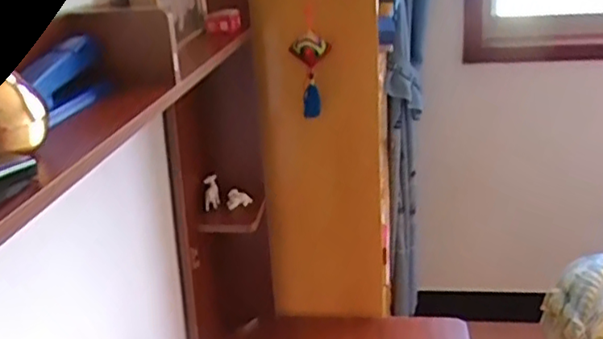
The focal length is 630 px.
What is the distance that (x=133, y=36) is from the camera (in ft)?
1.945

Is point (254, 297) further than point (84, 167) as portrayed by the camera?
Yes

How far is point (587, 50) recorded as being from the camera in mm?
1541

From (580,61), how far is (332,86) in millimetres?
943

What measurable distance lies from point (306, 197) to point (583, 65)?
0.963 m

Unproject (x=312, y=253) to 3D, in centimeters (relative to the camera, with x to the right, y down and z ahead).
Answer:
(2.0, 15.1, 114.0)

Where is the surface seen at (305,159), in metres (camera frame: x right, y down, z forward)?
(0.007, -0.017, 1.039)

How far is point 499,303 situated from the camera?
2.163 m

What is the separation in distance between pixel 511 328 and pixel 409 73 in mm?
910

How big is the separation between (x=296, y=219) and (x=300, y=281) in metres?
0.140

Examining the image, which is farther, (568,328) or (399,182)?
(399,182)

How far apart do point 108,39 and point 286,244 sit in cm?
64.9

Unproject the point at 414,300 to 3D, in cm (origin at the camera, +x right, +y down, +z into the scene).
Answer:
(39.0, 45.2, 217.0)

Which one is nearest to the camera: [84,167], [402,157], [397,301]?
[84,167]

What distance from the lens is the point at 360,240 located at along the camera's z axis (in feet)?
3.508

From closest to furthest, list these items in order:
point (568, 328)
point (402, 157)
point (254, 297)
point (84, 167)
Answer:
point (84, 167) < point (254, 297) < point (568, 328) < point (402, 157)

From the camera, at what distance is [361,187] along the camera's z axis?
1019 mm

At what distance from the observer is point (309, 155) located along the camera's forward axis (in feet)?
3.389

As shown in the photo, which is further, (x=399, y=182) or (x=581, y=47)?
(x=399, y=182)

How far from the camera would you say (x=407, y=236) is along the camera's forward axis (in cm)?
199.3

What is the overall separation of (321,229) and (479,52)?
1.007 metres

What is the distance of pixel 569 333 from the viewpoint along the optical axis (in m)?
1.440

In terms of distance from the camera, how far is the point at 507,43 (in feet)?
5.680
